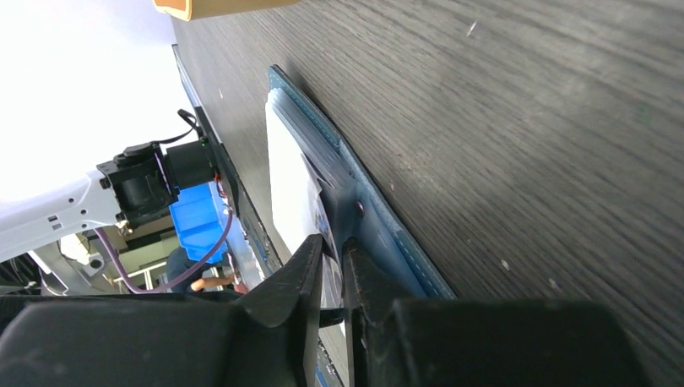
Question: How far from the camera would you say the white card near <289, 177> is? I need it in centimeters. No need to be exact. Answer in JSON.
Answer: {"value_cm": 16}

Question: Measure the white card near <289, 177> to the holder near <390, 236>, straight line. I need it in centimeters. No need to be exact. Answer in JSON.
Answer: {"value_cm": 6}

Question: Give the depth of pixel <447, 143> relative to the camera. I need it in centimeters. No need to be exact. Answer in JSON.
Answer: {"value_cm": 9}

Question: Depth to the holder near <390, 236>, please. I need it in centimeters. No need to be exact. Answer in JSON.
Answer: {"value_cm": 12}

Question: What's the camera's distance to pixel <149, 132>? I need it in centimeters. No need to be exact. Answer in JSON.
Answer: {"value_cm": 77}

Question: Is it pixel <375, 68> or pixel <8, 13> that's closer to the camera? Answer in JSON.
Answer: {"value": "pixel <375, 68>"}

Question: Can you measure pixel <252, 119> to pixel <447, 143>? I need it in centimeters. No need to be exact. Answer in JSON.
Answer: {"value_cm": 21}

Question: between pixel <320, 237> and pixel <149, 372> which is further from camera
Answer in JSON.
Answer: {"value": "pixel <320, 237>"}

